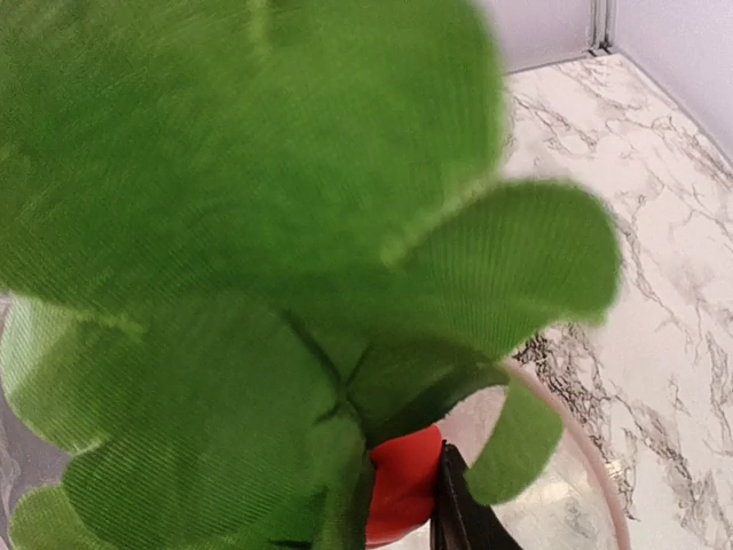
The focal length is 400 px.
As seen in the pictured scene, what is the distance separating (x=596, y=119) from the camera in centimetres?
38.3

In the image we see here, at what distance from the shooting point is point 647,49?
38.9 centimetres

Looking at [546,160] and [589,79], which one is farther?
[589,79]

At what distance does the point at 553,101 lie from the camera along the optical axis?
41.5 cm

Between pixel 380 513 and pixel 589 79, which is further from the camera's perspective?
pixel 589 79

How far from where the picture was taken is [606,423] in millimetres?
241

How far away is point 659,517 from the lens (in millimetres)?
189

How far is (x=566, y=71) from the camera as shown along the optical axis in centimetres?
43.7

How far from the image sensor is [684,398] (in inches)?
8.83

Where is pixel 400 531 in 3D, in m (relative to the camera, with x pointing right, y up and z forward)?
(0.010, -0.062, 0.080)

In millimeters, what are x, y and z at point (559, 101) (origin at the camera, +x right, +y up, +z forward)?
(250, 210, 413)

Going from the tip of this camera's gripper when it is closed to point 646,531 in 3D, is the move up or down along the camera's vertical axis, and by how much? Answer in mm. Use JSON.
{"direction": "down", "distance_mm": 136}

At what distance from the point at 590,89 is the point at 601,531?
48.3 centimetres

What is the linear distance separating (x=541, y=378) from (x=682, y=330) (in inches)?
5.33

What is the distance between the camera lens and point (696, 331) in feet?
0.80

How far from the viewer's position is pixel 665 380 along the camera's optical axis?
23.7cm

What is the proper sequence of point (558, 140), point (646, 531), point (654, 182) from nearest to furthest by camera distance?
point (646, 531)
point (654, 182)
point (558, 140)

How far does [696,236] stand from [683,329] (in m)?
0.10

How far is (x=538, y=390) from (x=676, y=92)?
44.1cm

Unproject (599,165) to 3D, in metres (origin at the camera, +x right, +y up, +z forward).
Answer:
(0.255, 0.112, 0.352)

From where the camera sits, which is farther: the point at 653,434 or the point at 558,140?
the point at 558,140

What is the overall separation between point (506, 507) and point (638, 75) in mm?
545

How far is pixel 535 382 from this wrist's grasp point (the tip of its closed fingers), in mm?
230

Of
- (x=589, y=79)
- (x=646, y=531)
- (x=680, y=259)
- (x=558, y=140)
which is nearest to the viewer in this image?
(x=646, y=531)

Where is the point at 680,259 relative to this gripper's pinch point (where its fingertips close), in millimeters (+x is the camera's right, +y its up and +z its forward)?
(295, 63, 183)

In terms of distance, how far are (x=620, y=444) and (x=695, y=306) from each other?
14.0 centimetres
